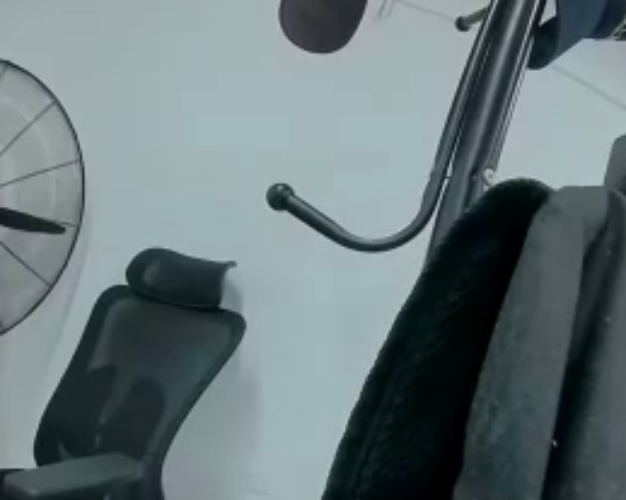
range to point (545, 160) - 118 cm
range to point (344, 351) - 114 cm
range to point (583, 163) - 116 cm
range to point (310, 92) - 130 cm
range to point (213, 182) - 127 cm
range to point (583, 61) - 123 cm
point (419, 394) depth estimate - 10 cm
